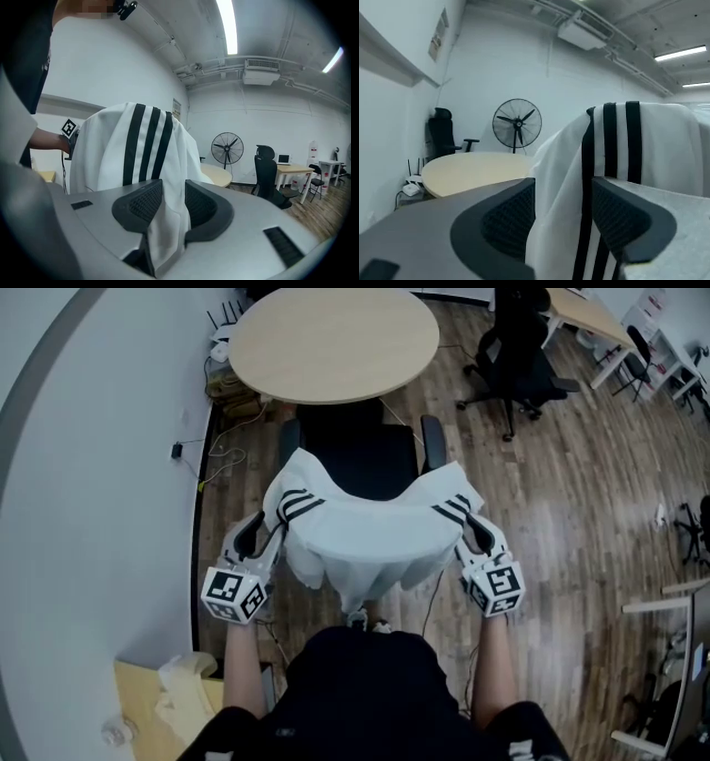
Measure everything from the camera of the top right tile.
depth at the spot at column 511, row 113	224.0 cm.
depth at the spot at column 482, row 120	234.9 cm.
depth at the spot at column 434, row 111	180.9 cm.
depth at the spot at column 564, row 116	293.0 cm.
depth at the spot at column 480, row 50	208.3 cm.
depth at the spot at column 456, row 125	220.3 cm.
